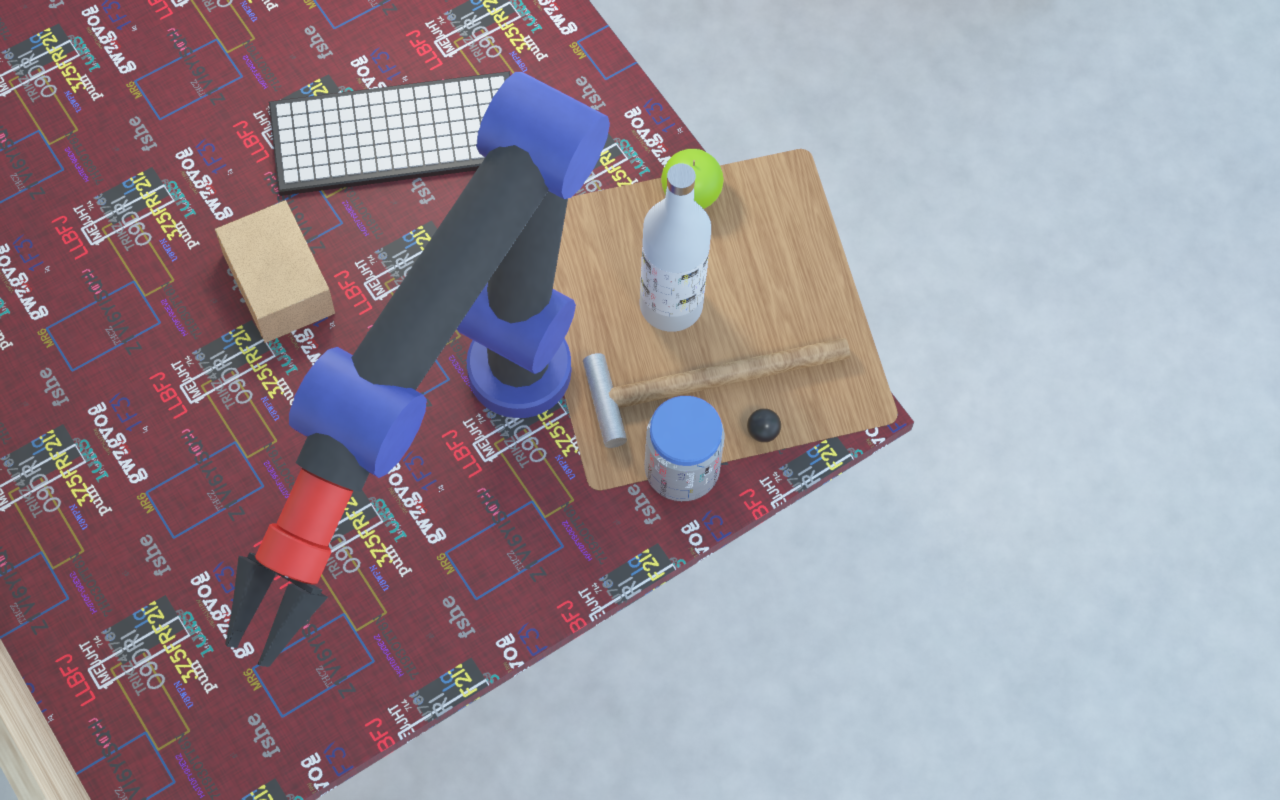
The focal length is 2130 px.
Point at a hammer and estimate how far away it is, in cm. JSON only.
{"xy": [693, 381], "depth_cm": 247.3}
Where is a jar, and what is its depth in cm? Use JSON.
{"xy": [684, 448], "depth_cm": 233.8}
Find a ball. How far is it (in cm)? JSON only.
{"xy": [764, 425], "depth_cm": 243.7}
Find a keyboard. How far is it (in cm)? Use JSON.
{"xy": [380, 133], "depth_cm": 261.1}
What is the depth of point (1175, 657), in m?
3.227
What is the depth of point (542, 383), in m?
2.456
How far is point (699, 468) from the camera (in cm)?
235.0
